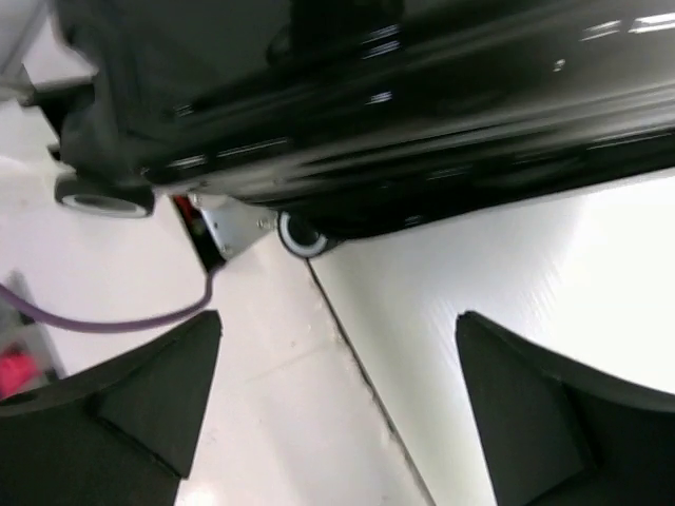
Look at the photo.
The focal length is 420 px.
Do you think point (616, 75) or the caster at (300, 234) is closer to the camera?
point (616, 75)
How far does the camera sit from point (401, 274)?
36.5 cm
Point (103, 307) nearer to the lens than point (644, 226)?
no
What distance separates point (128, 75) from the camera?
17.5 cm
